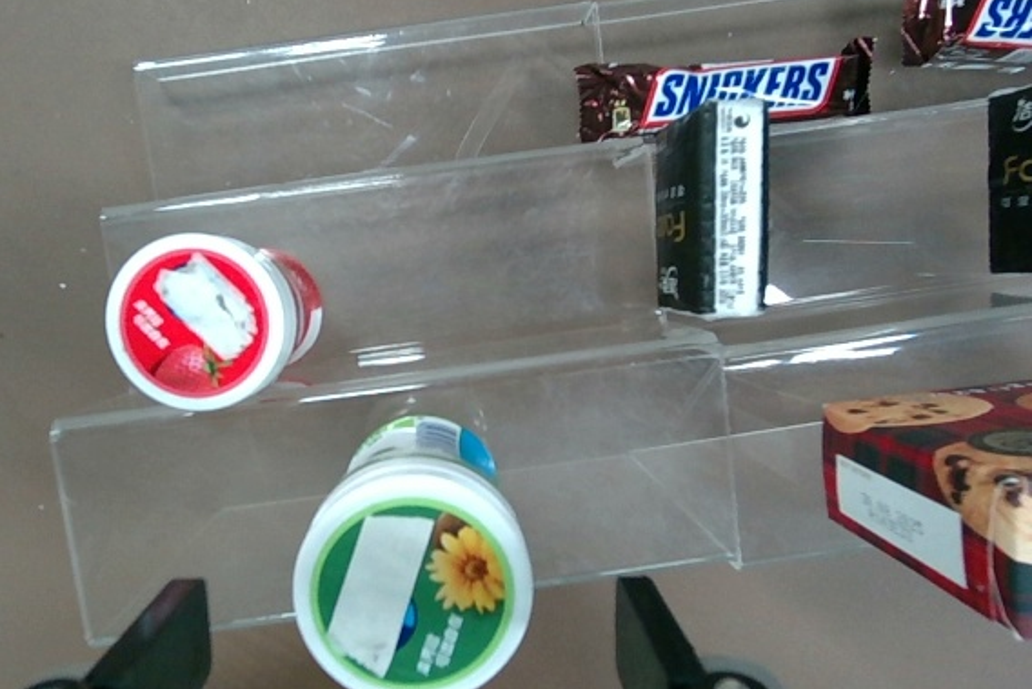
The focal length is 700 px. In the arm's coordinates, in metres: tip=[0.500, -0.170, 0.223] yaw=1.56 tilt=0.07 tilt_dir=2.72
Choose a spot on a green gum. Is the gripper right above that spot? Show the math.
Green gum: at (411, 582)
Going straight down, the gripper lands at: (415, 585)
Gap right in the image ≈ 0.000 m
Gap up in the image ≈ 0.001 m
Image right, in the arm's axes = (cos(yaw), sin(yaw)) = (cos(1.56), sin(1.56)) = (0.011, 1.000)
Image up, in the arm's axes = (-sin(yaw), cos(yaw)) = (-1.000, 0.011)
Move = gap right × image right + gap up × image up = 0.000 × (0.011, 1.000) + 0.001 × (-1.000, 0.011) = (-0.001, 0.000) m
Goal = tip + move = (0.500, -0.170) + (-0.001, 0.000) = (0.499, -0.170) m
Distance to move = √((-0.001)² + 0.000²) = 0.001 m
Lined up (within 0.02 m)? 0.001 < 0.02, so yes
